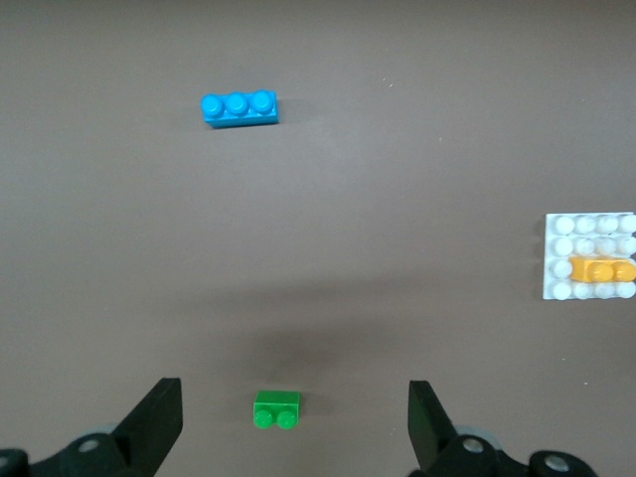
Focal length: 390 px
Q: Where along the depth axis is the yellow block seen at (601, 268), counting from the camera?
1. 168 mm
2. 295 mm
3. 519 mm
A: 3
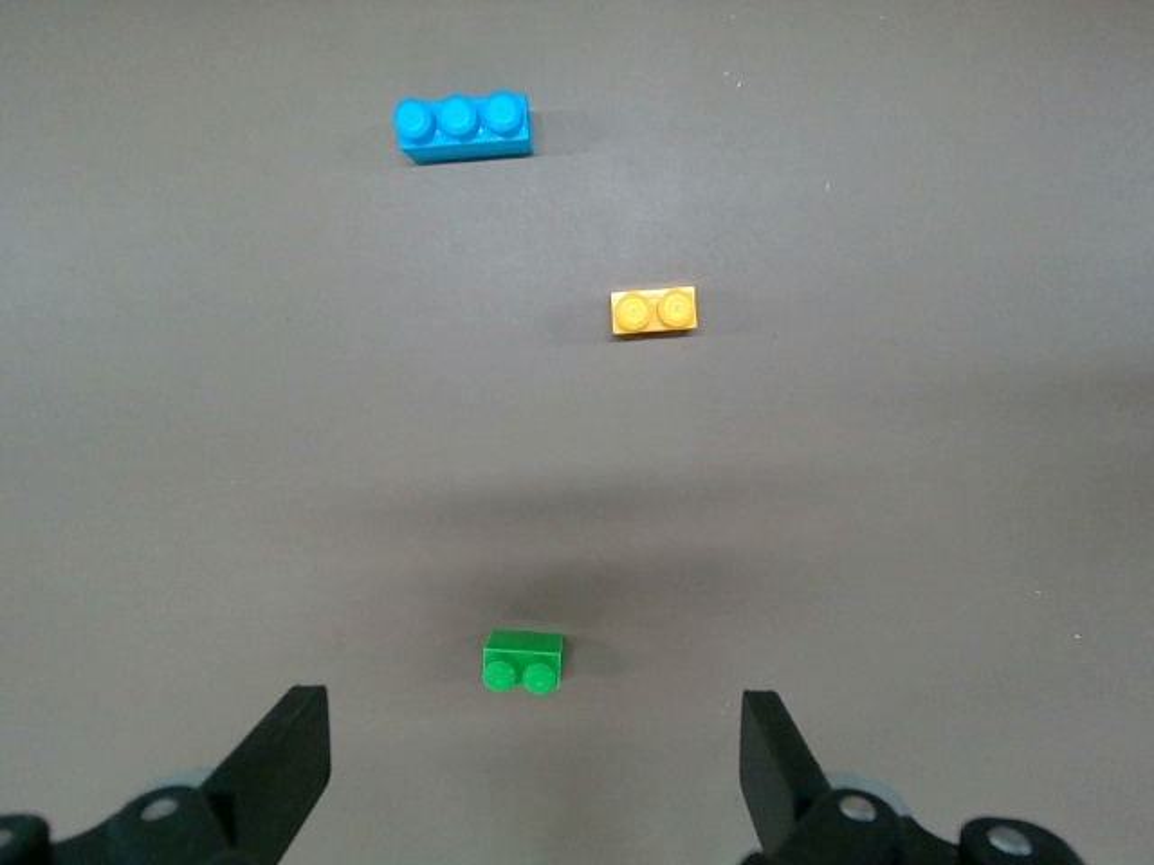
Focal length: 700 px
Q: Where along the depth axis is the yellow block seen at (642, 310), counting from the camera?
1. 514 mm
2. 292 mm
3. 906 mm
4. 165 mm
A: 1
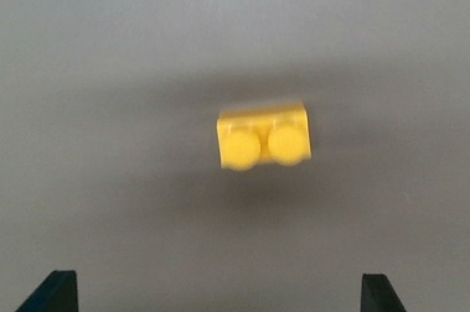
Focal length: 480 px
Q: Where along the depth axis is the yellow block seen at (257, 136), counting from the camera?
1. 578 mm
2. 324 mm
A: 2
